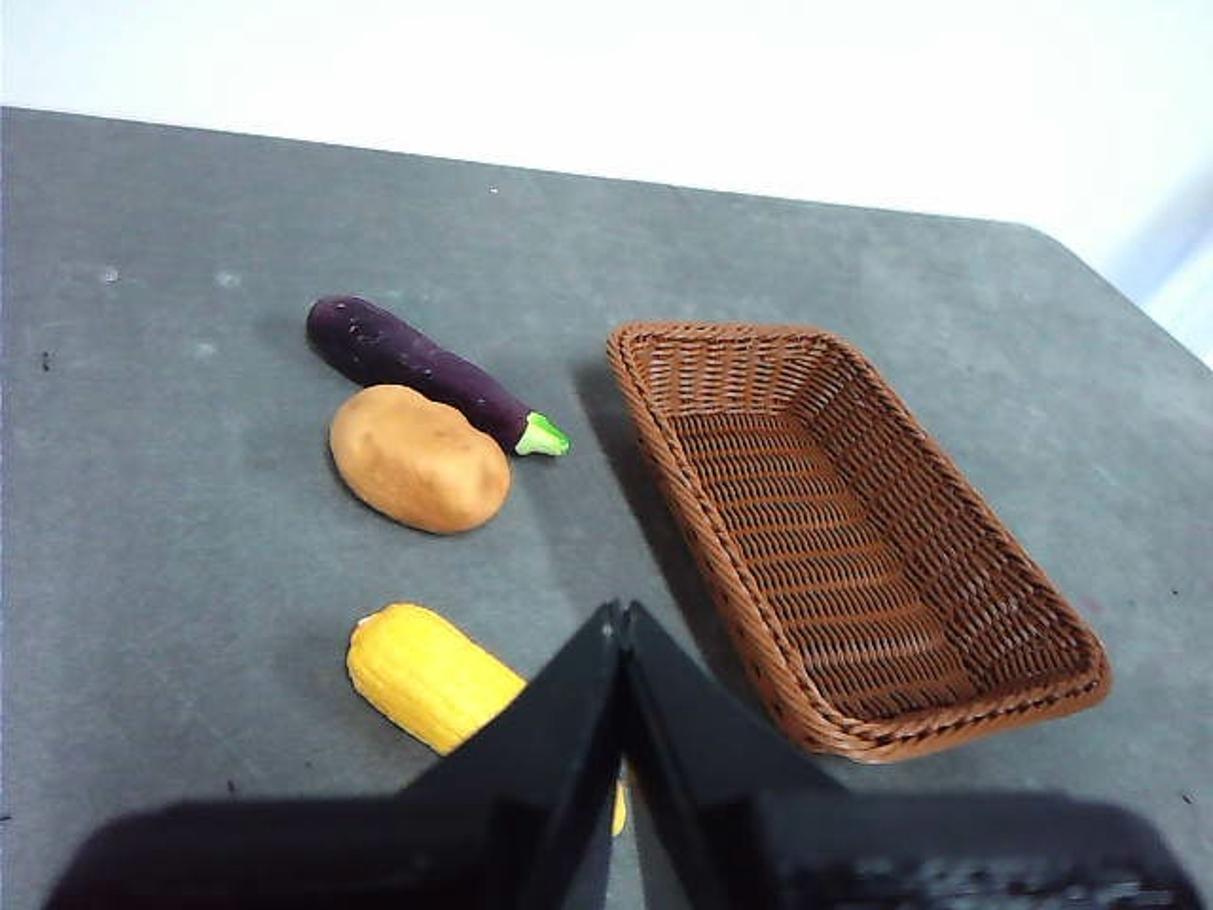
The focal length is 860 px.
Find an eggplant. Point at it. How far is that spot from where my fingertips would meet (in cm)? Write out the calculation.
Where the fingertips would meet: at (620, 630), depth ≈ 13.3 cm
Eggplant: at (364, 342), depth ≈ 49.5 cm
Forward = object depth − fingertip depth = 49.5 − 13.3 = 36.2 cm
Right of the fingertips ≈ -14.7 cm
Down from the fingertips ≈ -9.3 cm
Distance = √(forward² + right² + down²) = √(36.2² + (-14.7)² + (-9.3)²) = 40.2 cm
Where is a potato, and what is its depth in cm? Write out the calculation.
Pixel: (410, 455)
Opposite edges: (334, 418), (503, 503)
Size in the image = √((503 − 334)² + (503 − 418)²) = 189 px
True size ≈ 9.3 cm
Depth = focal length × true size / size in the image = 860 × 9.3 / 189 = 42.3 cm
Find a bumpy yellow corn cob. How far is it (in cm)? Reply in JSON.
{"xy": [440, 687], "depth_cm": 34.4}
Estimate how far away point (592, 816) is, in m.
0.10
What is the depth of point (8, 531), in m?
0.38
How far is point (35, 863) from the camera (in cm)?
29.0
